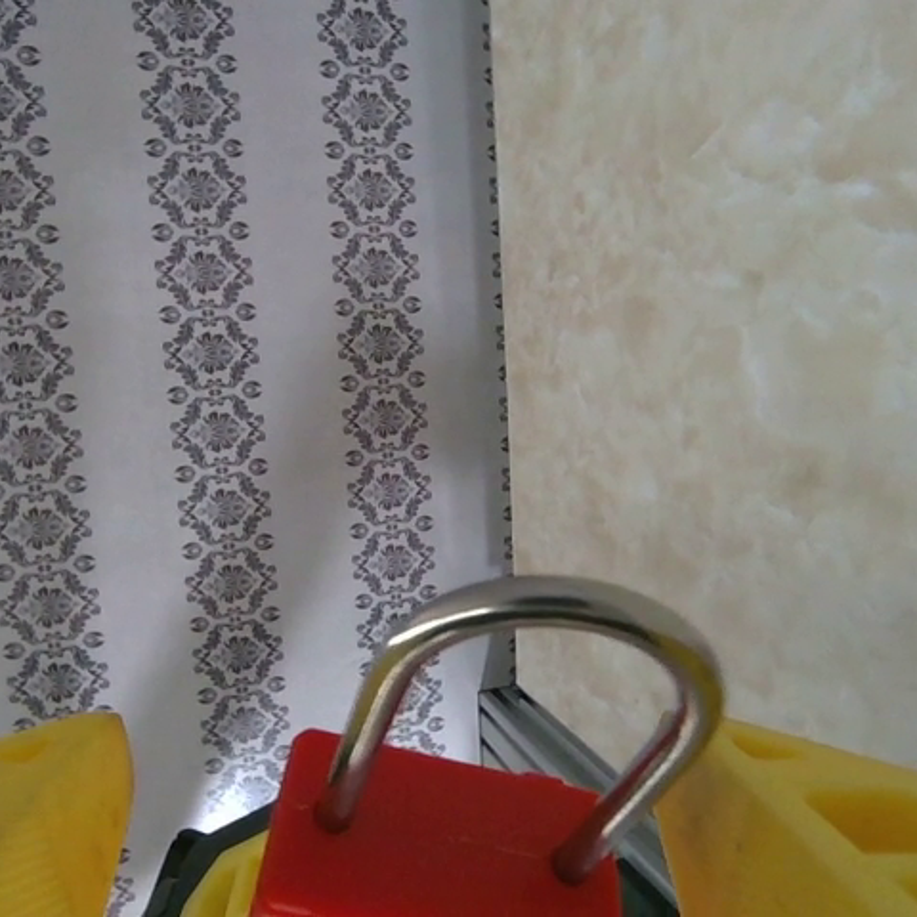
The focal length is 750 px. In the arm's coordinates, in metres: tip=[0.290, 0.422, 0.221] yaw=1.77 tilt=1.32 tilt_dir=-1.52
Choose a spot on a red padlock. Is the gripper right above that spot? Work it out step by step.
Red padlock: pixel (444, 841)
Spot straight below the gripper: (391, 750)
Error right in the image ≈ 0.012 m
Error up in the image ≈ -0.005 m
Image right, in the arm's axes = (cos(yaw), sin(yaw)) = (cos(1.77), sin(1.77)) = (-0.198, 0.980)
Image up, in the arm's axes = (-sin(yaw), cos(yaw)) = (-0.980, -0.198)
Move = error right · image right + error up · image up = 0.012 · (-0.198, 0.980) + (-0.005) · (-0.980, -0.198) = (0.003, 0.013) m
New position = tip + move = (0.290, 0.422) + (0.003, 0.013) = (0.293, 0.435) m
Distance to move = √(0.003² + 0.013²) = 0.013 m
Lined up (within 0.02 m)? 0.013 < 0.02, so yes
